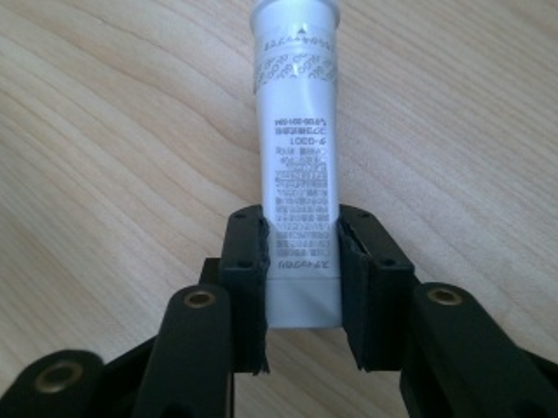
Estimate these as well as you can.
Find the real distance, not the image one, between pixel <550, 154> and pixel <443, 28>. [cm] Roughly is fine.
About 6 centimeters

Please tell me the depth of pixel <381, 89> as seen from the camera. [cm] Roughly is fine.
About 14 centimeters

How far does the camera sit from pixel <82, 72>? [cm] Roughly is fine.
About 14 centimeters

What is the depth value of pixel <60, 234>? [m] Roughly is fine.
About 0.13 meters

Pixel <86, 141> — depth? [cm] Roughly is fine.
About 13 centimeters

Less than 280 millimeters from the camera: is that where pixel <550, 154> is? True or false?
True

